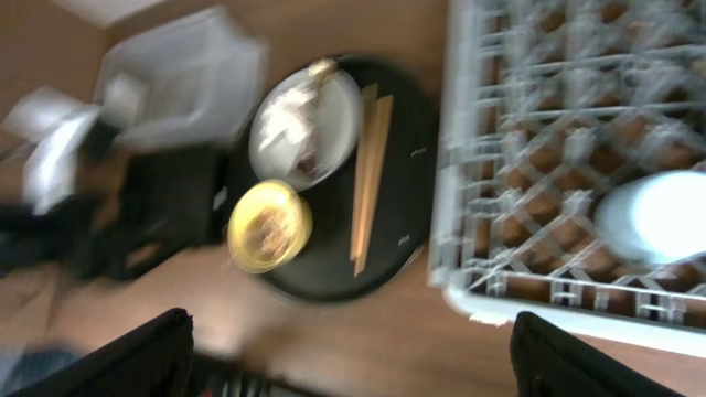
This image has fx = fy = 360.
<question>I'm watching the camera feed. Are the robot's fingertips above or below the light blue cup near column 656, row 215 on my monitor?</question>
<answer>In the picture, the robot's fingertips are below the light blue cup near column 656, row 215.</answer>
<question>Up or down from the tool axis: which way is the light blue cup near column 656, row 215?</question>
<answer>It's down.</answer>
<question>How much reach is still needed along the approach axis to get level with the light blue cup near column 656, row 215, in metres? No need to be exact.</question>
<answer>0.15 m more.</answer>
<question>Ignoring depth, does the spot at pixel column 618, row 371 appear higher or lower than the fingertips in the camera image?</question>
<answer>In the camera image, the spot at pixel column 618, row 371 appears lower than the fingertips.</answer>
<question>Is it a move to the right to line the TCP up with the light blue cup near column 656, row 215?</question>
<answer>yes</answer>
